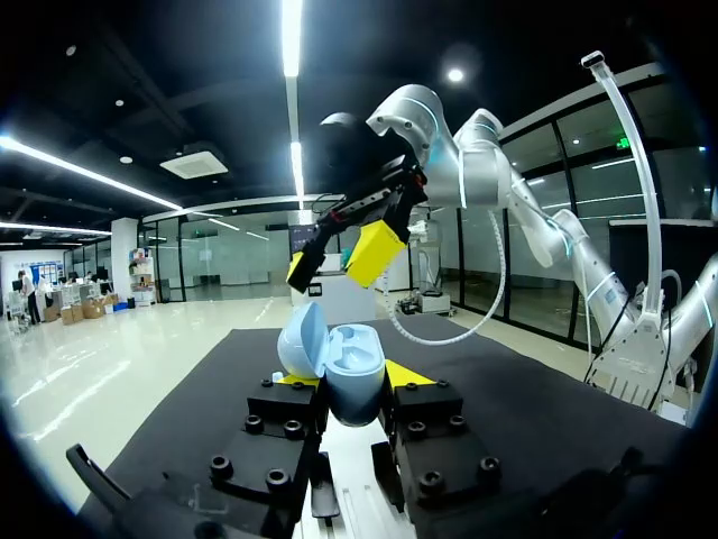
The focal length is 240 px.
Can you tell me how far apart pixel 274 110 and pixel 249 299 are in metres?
3.786

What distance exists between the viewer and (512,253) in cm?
248.4

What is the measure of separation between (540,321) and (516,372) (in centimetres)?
239.9

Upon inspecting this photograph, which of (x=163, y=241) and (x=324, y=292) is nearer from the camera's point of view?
(x=324, y=292)

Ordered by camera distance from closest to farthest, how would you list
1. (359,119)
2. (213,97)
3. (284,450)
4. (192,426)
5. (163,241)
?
(284,450) < (359,119) < (192,426) < (213,97) < (163,241)

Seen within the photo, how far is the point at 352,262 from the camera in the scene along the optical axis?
5.58 inches

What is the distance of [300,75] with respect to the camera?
174.3 centimetres

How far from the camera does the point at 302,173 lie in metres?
3.914

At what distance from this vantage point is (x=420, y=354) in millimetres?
467

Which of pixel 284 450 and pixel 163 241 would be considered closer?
pixel 284 450

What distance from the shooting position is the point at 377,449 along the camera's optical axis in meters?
0.165

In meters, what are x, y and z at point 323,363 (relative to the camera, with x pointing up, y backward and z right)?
(-0.038, -0.095, -0.016)

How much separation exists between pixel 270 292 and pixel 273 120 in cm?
350.3

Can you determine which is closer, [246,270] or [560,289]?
[560,289]

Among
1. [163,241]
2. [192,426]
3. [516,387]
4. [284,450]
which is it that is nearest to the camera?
[284,450]

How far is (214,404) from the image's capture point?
0.270 metres

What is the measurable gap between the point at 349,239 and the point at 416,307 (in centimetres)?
226.6

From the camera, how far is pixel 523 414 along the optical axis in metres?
0.215

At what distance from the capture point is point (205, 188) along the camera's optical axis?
4.031m

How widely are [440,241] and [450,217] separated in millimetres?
745

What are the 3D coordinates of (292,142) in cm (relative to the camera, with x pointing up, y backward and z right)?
(177.1, -273.9, -94.4)

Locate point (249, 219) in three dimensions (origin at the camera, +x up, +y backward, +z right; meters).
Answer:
(1.234, -4.880, -2.575)

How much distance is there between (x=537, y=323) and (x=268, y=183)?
5.277 meters
